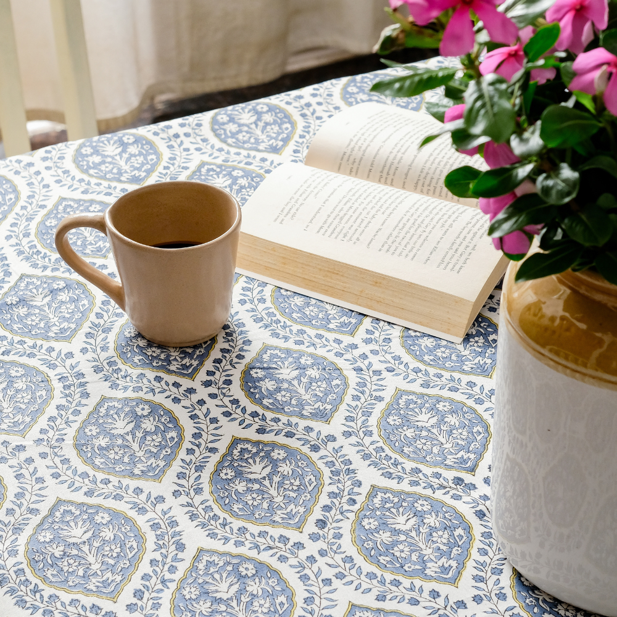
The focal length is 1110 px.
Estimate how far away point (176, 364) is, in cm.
70.5
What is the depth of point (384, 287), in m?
0.733
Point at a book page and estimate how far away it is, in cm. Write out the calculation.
Location: (373, 227)
Edges: (253, 196), (497, 261)
Size in pixels = sqrt((497 - 253)**2 + (261 - 196)**2) = 253 px
True size ~ 17.4 cm
Depth = focal length * true size / size in pixels = 1110 * 17.4 / 253 = 76.3 cm
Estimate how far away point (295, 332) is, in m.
0.732
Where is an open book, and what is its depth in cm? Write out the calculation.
Location: (374, 225)
Edges: (265, 181), (500, 277)
Size in pixels = sqrt((500 - 265)**2 + (277 - 181)**2) = 254 px
True size ~ 17.5 cm
Depth = focal length * true size / size in pixels = 1110 * 17.5 / 254 = 76.5 cm
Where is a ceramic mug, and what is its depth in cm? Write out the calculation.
Location: (166, 258)
Edges: (115, 203), (226, 319)
Size in pixels = sqrt((226 - 115)**2 + (319 - 203)**2) = 161 px
True size ~ 10.1 cm
Depth = focal length * true size / size in pixels = 1110 * 10.1 / 161 = 69.6 cm
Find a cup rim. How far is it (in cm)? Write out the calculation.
Location: (174, 182)
Edges: (105, 218), (241, 212)
Size in pixels = sqrt((241 - 105)**2 + (218 - 212)**2) = 136 px
True size ~ 8.2 cm
Depth = focal length * true size / size in pixels = 1110 * 8.2 / 136 = 66.9 cm
